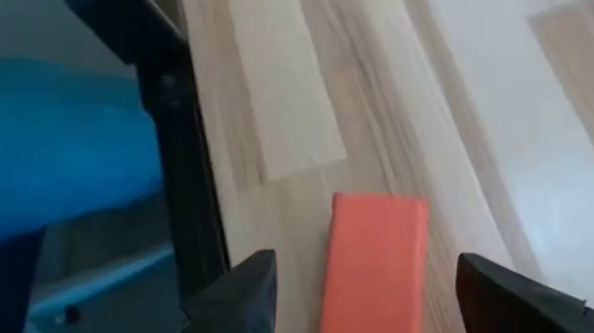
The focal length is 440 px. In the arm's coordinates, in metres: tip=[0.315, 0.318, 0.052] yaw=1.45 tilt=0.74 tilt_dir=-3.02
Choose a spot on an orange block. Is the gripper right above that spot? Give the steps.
Orange block: pixel (363, 277)
Going straight down, the gripper lands at: (381, 285)
Gap right in the image ≈ -0.006 m
Gap up in the image ≈ 0.002 m
Image right, in the arm's axes = (cos(yaw), sin(yaw)) = (cos(1.45), sin(1.45)) = (0.121, 0.993)
Image up, in the arm's axes = (-sin(yaw), cos(yaw)) = (-0.993, 0.121)
Move = gap right · image right + gap up · image up = -0.006 · (0.121, 0.993) + 0.002 · (-0.993, 0.121) = (-0.003, -0.006) m
Goal = tip + move = (0.315, 0.318) + (-0.003, -0.006) = (0.312, 0.312) m
Length of the move = √((-0.003)² + (-0.006)²) = 0.007 m
Lined up (within 0.02 m)? 0.007 < 0.02, so yes
